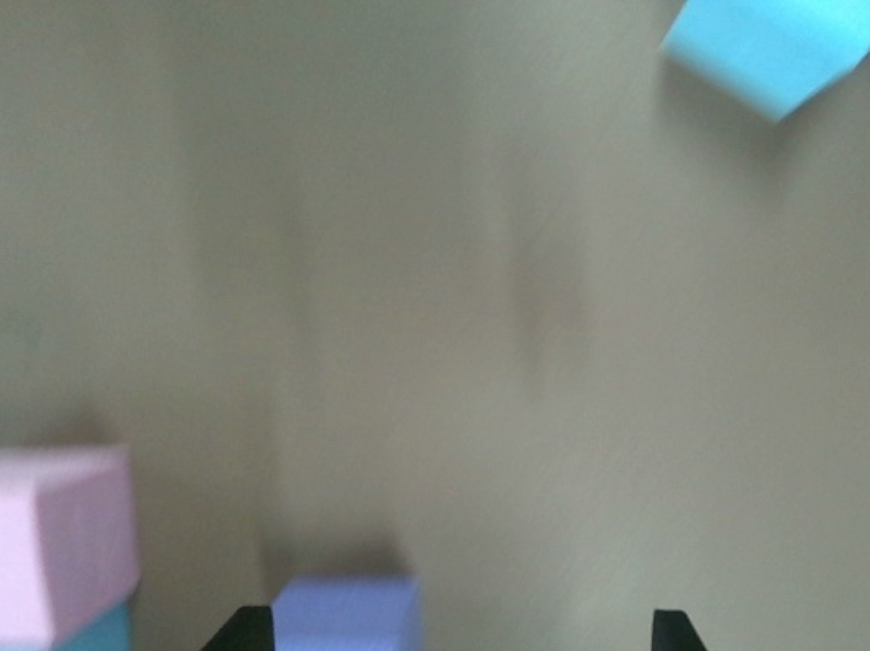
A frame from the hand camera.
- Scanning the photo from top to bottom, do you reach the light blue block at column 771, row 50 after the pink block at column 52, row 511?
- No.
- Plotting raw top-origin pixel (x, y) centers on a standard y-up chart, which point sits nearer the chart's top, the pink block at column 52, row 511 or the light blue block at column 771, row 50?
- The pink block.
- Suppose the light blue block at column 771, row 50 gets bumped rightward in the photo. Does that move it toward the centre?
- No.
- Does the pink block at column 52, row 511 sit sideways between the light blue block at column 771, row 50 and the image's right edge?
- No.
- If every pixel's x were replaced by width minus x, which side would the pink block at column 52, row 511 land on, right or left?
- Right.
